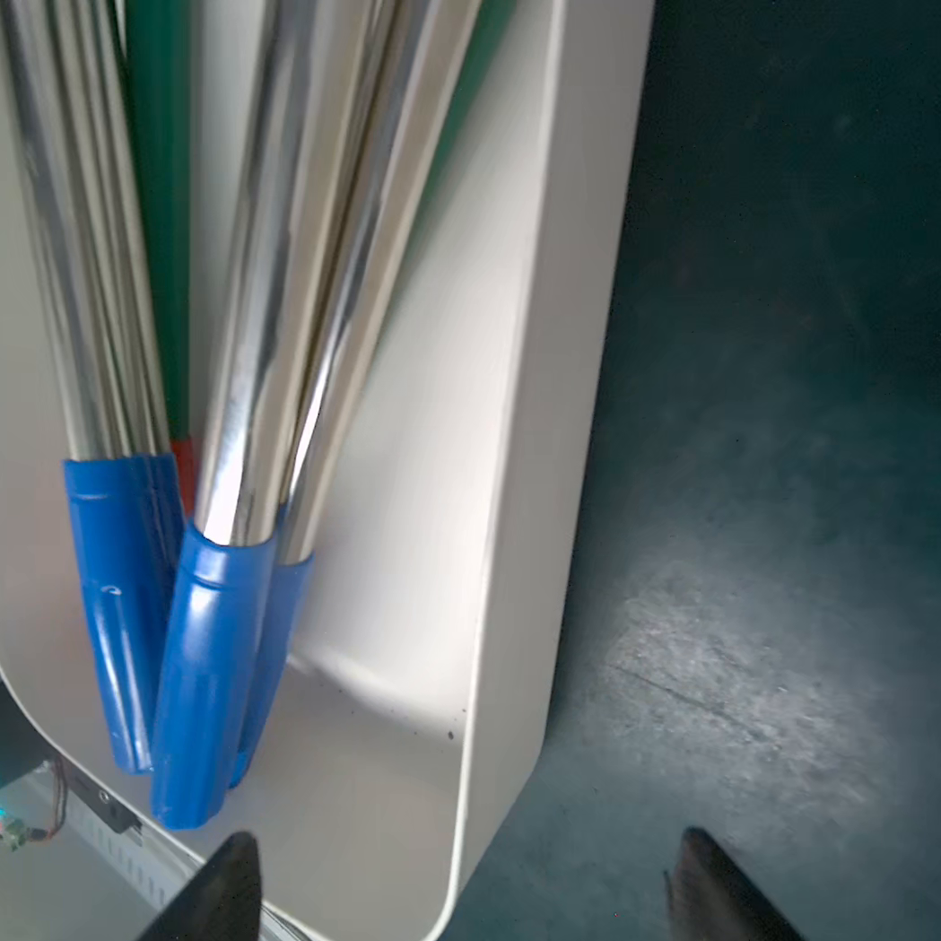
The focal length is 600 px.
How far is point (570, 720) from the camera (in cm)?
22.0
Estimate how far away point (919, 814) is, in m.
0.169
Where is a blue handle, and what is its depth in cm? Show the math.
Position in the image: (225, 573)
Endpoints: (162, 673), (247, 689)
Apparent size = sqrt((247 - 162)^2 + (689 - 673)^2) = 86 px
Real size ≈ 2.8 cm
Distance from the camera = focal length * real size / apparent size = 600 * 2.8 / 86 = 19.5 cm
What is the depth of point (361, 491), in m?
0.241
